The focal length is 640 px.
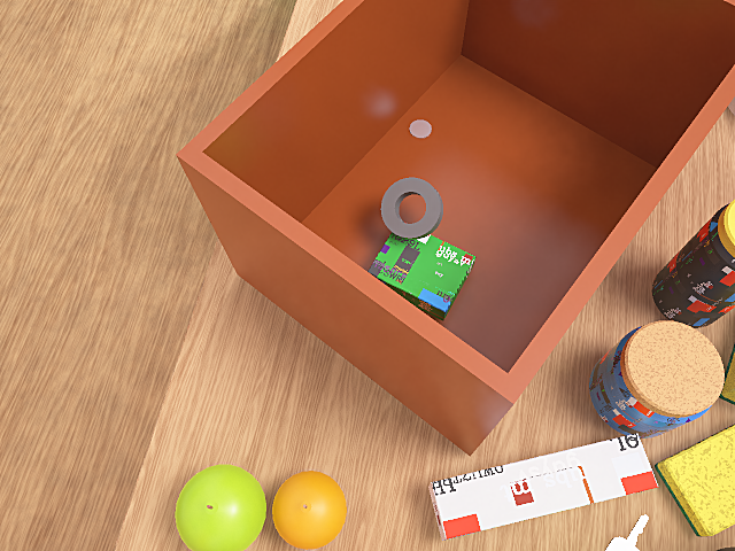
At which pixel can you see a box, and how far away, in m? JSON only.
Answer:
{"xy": [423, 271], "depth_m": 0.643}

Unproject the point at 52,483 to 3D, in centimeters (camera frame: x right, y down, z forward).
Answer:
(-61.8, 40.8, 125.8)

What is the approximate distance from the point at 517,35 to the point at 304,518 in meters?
0.541

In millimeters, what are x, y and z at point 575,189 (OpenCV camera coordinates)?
(230, -94, 708)

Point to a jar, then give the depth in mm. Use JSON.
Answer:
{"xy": [656, 379], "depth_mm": 526}

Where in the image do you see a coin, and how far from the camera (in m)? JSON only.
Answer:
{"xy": [420, 129], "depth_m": 0.744}

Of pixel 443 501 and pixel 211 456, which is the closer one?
pixel 443 501

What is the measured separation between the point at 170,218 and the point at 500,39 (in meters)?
0.988

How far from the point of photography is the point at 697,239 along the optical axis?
562mm

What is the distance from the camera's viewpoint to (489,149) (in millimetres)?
732

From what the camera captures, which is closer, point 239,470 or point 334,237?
point 239,470

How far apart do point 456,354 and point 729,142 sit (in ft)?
1.707

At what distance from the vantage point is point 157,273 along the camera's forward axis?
1.437 metres

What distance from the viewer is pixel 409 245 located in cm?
65.5

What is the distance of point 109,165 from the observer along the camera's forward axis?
5.107 ft

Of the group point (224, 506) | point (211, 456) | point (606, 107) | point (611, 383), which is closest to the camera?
point (224, 506)

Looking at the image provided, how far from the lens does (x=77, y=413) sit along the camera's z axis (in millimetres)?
1313

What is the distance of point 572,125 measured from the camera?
2.439ft

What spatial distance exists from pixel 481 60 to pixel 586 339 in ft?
1.173

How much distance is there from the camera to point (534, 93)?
756 millimetres
